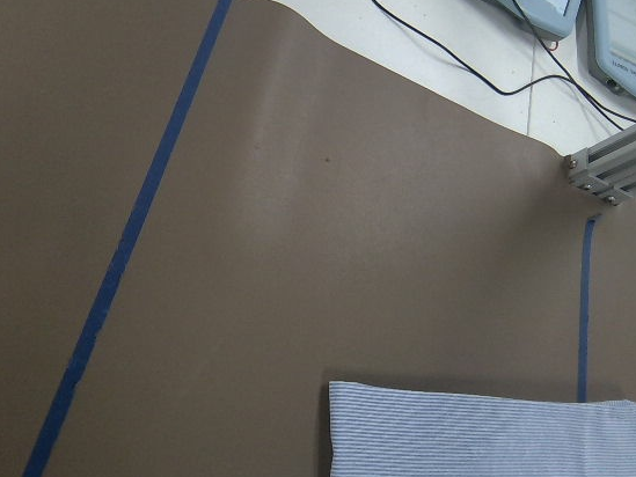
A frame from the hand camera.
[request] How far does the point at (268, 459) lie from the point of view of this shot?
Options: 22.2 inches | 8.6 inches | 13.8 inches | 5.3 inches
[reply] 13.8 inches
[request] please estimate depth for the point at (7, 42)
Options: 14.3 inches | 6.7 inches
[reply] 14.3 inches
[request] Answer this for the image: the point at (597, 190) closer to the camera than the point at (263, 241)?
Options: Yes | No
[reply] No
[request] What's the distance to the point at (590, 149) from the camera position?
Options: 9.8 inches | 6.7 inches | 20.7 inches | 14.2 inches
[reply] 20.7 inches
